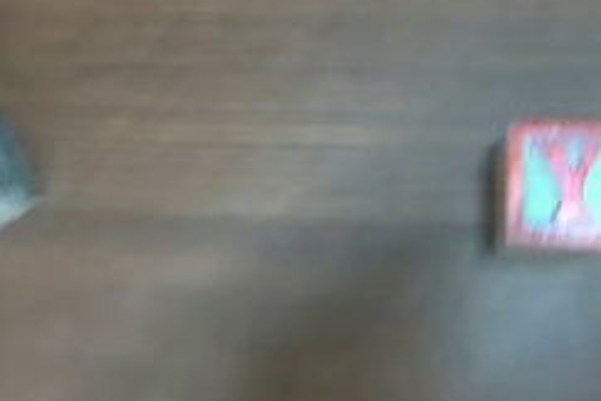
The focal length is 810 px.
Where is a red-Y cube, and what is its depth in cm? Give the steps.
Position in the image: (565, 154)
Edges: (566, 120), (566, 248)
Size in the image = 248 − 120 = 128 px
True size ≈ 3.2 cm
Depth = focal length × true size / size in the image = 810 × 3.2 / 128 = 20.2 cm
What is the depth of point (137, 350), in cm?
22.5
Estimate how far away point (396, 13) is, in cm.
24.2
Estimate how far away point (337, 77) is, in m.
0.239
